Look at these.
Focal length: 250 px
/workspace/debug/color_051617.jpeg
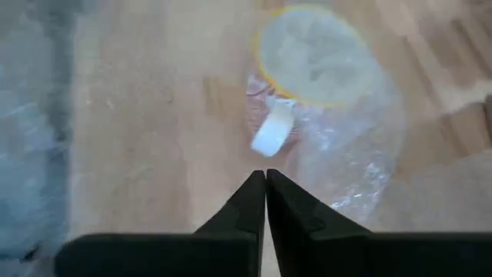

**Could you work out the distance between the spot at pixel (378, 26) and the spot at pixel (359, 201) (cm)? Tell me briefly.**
Roughly 23.9 cm in a straight line.

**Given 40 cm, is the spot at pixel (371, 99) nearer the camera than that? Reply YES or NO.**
YES

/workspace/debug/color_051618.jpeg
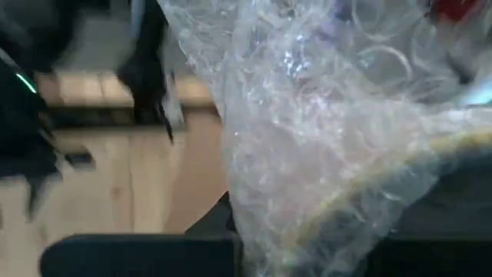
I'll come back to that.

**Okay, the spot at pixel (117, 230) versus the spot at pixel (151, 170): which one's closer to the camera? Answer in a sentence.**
I'd say the spot at pixel (117, 230).

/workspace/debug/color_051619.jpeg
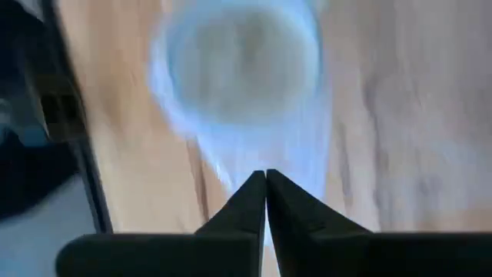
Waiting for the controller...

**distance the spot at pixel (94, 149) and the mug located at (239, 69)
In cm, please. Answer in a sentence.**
That's roughly 16.4 cm.

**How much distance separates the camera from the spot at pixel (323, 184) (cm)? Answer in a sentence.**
The spot at pixel (323, 184) sits about 24.7 cm away.

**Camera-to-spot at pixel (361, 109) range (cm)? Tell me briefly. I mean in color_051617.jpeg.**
Close to 27.7 cm.

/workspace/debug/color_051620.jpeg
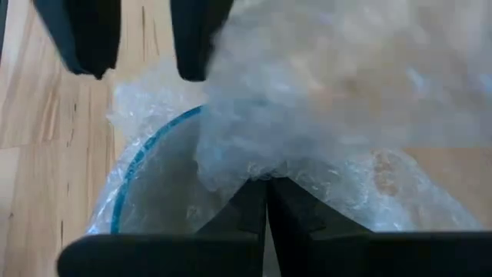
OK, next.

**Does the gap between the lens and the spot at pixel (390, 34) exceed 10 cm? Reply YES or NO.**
YES

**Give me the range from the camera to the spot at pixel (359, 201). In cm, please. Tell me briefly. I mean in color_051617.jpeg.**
Maybe 23.9 cm.

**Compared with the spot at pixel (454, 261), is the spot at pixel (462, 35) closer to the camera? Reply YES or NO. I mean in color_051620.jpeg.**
NO

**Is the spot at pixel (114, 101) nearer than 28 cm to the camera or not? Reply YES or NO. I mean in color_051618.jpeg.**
NO

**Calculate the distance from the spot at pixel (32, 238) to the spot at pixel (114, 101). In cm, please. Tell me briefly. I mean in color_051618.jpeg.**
roughly 29.2 cm

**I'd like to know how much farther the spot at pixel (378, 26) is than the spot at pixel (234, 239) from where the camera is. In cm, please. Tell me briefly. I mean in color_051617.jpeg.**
Approximately 29.6 cm.

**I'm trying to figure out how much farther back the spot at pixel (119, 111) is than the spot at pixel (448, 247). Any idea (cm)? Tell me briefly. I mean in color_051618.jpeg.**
Roughly 52.2 cm.

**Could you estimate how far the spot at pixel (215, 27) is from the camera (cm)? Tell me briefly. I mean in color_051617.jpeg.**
About 28.2 cm from the camera.

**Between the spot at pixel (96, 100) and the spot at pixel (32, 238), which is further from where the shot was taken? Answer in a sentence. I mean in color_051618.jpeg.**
That would be the spot at pixel (96, 100).

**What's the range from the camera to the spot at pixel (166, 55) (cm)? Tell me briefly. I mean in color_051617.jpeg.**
Estimated at 25.8 cm.

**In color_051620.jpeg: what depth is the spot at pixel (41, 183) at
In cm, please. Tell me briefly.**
Estimated at 18.3 cm.

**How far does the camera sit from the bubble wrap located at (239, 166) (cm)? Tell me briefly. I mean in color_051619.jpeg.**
Close to 24.6 cm.

